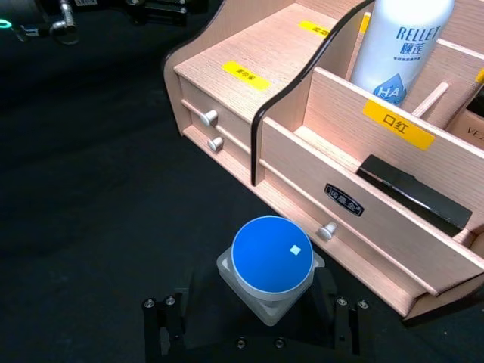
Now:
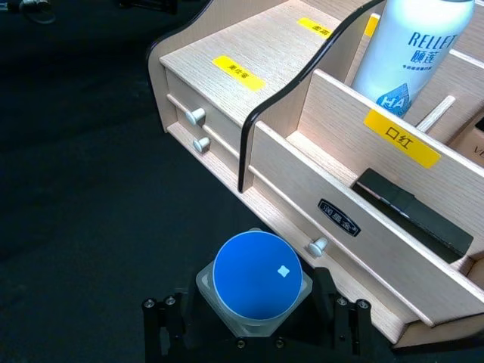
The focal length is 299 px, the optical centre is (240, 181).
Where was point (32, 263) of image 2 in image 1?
[70, 257]
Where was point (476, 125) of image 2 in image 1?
[467, 107]
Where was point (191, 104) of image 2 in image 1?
[204, 107]
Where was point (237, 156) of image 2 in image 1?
[248, 151]
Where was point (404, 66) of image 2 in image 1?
[395, 58]
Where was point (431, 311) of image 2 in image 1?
[435, 280]
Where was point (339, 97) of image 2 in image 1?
[338, 90]
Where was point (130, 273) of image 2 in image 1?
[157, 262]
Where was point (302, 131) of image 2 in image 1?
[307, 125]
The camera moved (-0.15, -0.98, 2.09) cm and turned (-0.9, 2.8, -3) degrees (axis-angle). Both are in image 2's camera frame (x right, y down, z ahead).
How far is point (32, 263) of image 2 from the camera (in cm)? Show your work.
Match in image 1: (70, 257)
Lens distortion: small
With the camera's turn undone = (70, 257) rotated by (0.9, -2.8, 3) degrees = (47, 245)
Disparity in y = 245 - 263 = -18 px
Pixels from centre = 245 - 181 = 64 px
Depth = (focal length * move down - pixels from centre * move ahead) / disparity = (299 * (-0.98) - 64 * 2.09) / (-18) = (-293.02 - 133.76) / (-18) = -426.78 / (-18) = 23.7 cm
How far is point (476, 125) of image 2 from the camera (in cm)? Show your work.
Match in image 1: (467, 107)
Lens distortion: small
With the camera's turn undone = (467, 107) rotated by (0.9, -2.8, 3) degrees = (449, 116)
Disparity in x = 449 - 476 = -27 px
Pixels from centre = 449 - 240 = 209 px
Depth = (focal length * move right - pixels from centre * move ahead) / disparity = (299 * (-0.15) - 209 * 2.09) / (-27) = (-44.85 - 436.81) / (-27) = -481.66 / (-27) = 17.8 cm
